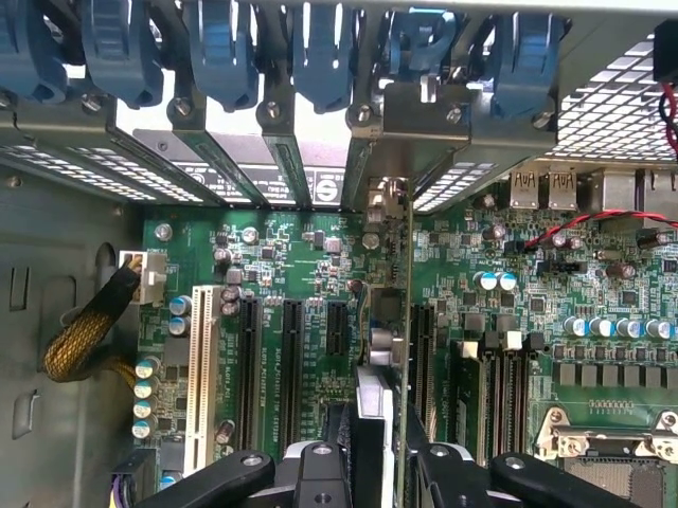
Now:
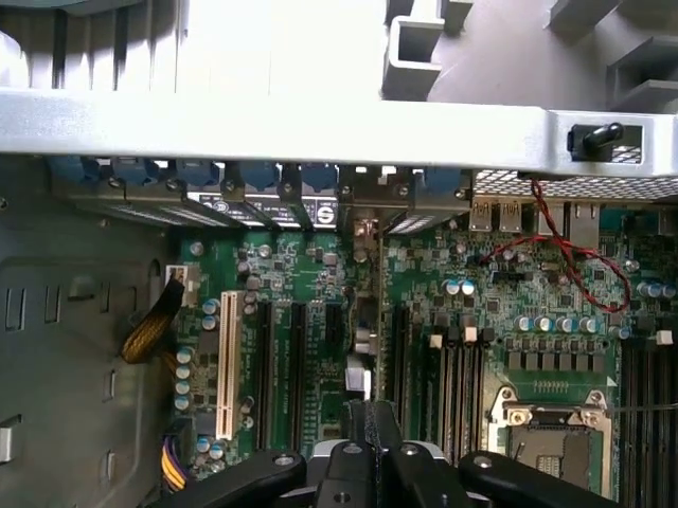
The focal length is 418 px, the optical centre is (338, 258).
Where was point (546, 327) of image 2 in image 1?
[606, 332]
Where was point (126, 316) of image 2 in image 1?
[58, 317]
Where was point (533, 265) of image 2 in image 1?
[587, 253]
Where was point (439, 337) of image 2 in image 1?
[473, 344]
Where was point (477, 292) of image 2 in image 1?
[517, 287]
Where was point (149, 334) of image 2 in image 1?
[80, 342]
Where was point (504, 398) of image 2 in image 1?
[553, 422]
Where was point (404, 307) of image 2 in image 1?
[426, 306]
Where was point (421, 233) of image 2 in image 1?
[448, 211]
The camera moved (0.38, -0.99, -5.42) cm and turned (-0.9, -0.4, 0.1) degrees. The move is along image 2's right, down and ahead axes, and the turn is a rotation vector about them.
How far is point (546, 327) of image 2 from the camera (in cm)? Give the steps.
Match in image 1: (606, 332)
Lens distortion: small
With the camera's turn undone = (606, 332) rotated by (0.9, 0.4, -0.1) degrees = (610, 325)
Shift in x = 610 - 546 = 64 px
Pixels from centre = 610 - 338 = 272 px
Depth = (focal length * move right - pixels from centre * move ahead) / shift = (418 * 0.38 - 272 * (-5.42)) / 64 = (158.84 - (-1474.24)) / 64 = 1633.08 / 64 = 25.5 cm
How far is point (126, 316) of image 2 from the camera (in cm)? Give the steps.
Match in image 1: (58, 317)
Lens distortion: small
With the camera's turn undone = (58, 317) rotated by (0.9, 0.4, -0.1) degrees = (63, 311)
Shift in x = 63 - 126 = -63 px
Pixels from centre = 63 - 338 = -275 px
Depth = (focal length * move right - pixels from centre * move ahead) / shift = (418 * 0.38 - (-275) * (-5.42)) / (-63) = (158.84 - 1490.5) / (-63) = -1331.66 / (-63) = 21.1 cm
